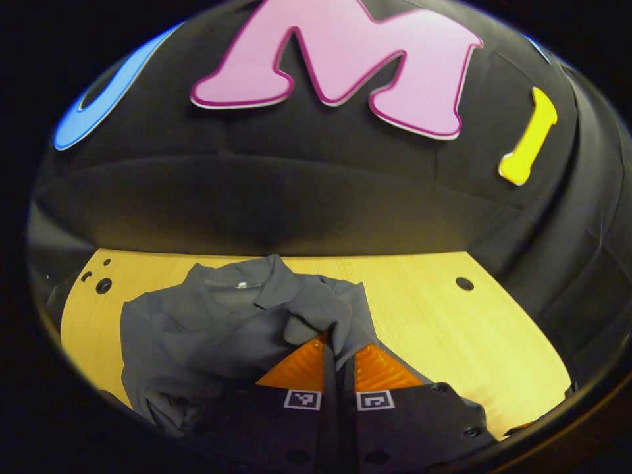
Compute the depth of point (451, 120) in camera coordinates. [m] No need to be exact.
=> 0.20 m or so.
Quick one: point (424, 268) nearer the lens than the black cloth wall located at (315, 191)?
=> No.
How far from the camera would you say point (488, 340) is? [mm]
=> 237 mm from the camera.
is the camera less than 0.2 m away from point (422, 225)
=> No.
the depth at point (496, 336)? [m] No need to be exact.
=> 0.24 m or so.
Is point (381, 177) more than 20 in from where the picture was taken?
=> No.
